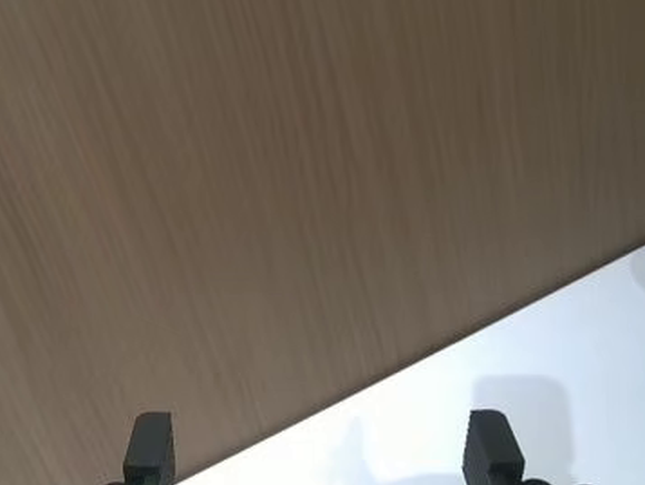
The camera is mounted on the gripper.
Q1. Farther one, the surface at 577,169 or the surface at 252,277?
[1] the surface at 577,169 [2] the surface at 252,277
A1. 1

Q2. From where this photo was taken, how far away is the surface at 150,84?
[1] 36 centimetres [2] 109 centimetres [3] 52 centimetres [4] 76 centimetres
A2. 1

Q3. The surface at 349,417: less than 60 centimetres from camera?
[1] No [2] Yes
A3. 2

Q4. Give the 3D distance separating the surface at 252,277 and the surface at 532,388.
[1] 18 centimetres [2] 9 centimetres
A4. 1

